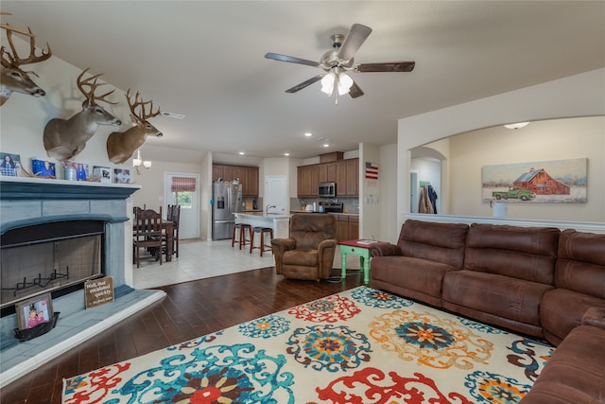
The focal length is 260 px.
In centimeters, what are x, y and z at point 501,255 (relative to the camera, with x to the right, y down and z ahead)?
(222, 60, 285)

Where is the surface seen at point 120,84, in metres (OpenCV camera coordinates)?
(-2.18, -1.41, 3.06)

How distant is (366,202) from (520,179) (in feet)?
9.60

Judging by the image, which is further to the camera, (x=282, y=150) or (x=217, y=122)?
(x=282, y=150)

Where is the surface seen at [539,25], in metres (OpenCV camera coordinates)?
(1.83, -1.37, 1.98)

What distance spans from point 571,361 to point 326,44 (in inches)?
104

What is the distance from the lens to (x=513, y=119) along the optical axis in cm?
319

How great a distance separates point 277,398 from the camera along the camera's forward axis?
1.60m

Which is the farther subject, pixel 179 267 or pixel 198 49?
pixel 179 267

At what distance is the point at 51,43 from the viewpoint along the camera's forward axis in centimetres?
226

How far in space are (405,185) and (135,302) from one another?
4.14 metres

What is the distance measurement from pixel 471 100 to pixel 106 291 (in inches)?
203

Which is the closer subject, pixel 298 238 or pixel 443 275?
pixel 443 275

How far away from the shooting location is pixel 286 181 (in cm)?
835

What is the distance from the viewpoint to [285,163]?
839 cm

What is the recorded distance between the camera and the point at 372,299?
3.20 metres

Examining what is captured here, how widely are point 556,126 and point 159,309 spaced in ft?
20.9

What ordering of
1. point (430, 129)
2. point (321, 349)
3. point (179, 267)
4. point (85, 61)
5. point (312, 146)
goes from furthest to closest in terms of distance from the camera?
1. point (312, 146)
2. point (179, 267)
3. point (430, 129)
4. point (85, 61)
5. point (321, 349)

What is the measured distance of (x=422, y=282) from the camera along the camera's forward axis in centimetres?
296

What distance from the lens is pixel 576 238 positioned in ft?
7.97

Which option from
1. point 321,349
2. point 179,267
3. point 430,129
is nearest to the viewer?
point 321,349

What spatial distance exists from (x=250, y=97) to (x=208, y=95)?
1.75 feet

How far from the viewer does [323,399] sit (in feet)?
5.22
